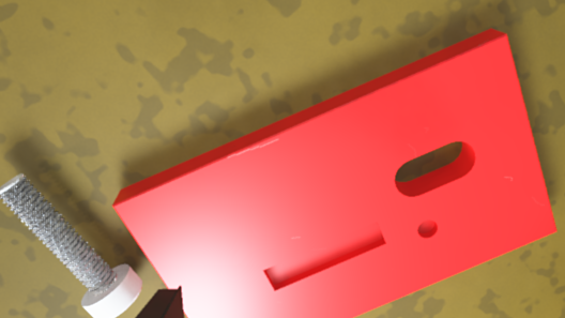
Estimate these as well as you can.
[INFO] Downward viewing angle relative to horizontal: 67 deg
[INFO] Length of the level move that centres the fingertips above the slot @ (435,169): 3.4 cm
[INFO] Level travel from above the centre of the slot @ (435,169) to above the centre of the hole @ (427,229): 2.3 cm
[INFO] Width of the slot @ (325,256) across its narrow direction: 1.0 cm
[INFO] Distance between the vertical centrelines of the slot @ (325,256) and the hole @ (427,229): 3.8 cm
